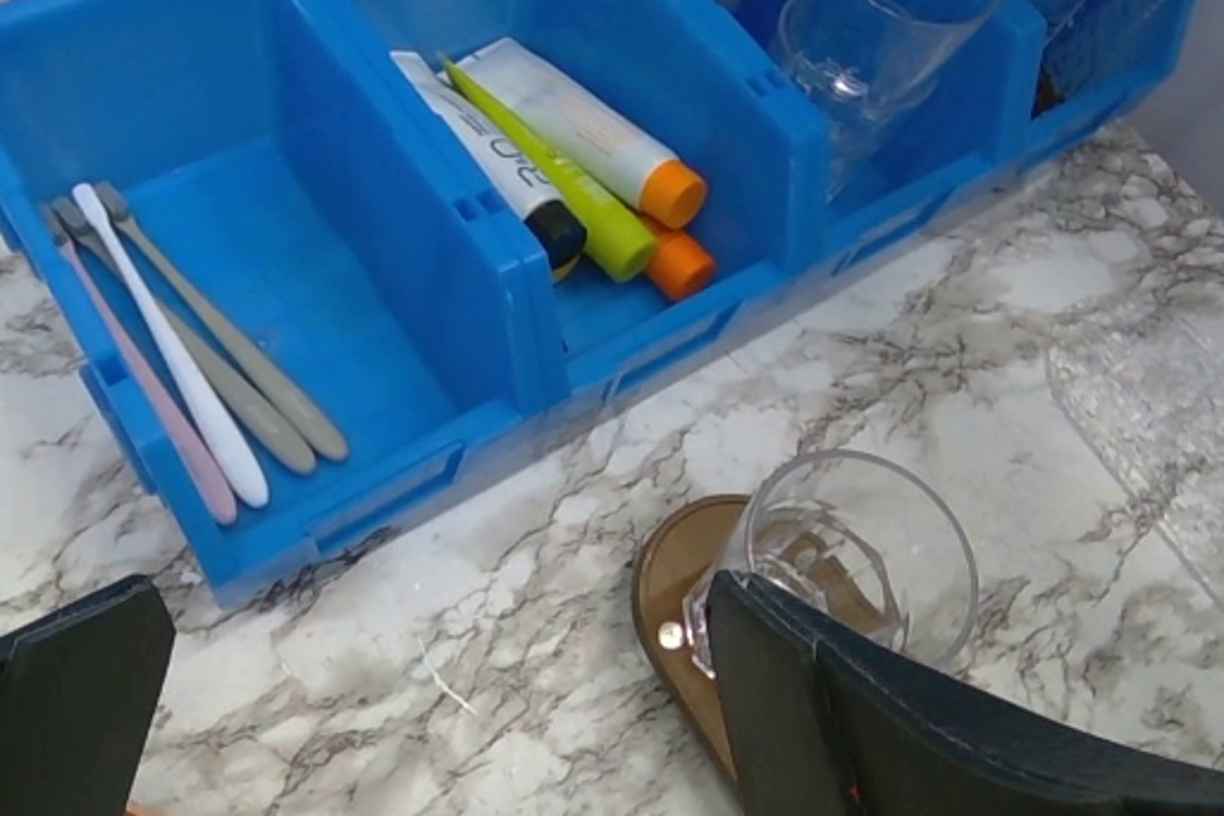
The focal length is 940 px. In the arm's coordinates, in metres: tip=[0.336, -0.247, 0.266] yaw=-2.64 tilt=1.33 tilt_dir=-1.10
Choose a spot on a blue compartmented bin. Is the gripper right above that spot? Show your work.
Blue compartmented bin: at (215, 77)
Where the gripper would land: (372, 797)
Error right in the image ≈ -0.090 m
Error up in the image ≈ 0.314 m
Image right, in the arm's axes = (cos(yaw), sin(yaw)) = (cos(-2.64), sin(-2.64)) = (-0.877, -0.481)
Image up, in the arm's axes = (-sin(yaw), cos(yaw)) = (0.481, -0.877)
Move = error right · image right + error up · image up = -0.090 · (-0.877, -0.481) + 0.314 · (0.481, -0.877) = (0.230, -0.232) m
Goal = tip + move = (0.336, -0.247) + (0.230, -0.232) = (0.566, -0.479) m
Distance to move = √(0.230² + (-0.232)²) = 0.327 m
Lined up (within 0.02 m)? 0.327 ≥ 0.02, so no
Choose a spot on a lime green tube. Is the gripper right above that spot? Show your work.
Lime green tube: at (623, 244)
Where the gripper would land: (372, 797)
Error right in the image ≈ 0.106 m
Error up in the image ≈ 0.247 m
Image right, in the arm's axes = (cos(yaw), sin(yaw)) = (cos(-2.64), sin(-2.64)) = (-0.877, -0.481)
Image up, in the arm's axes = (-sin(yaw), cos(yaw)) = (0.481, -0.877)
Move = error right · image right + error up · image up = 0.106 · (-0.877, -0.481) + 0.247 · (0.481, -0.877) = (0.026, -0.268) m
Goal = tip + move = (0.336, -0.247) + (0.026, -0.268) = (0.362, -0.515) m
Distance to move = √(0.026² + (-0.268)²) = 0.269 m
Lined up (within 0.02 m)? 0.269 ≥ 0.02, so no
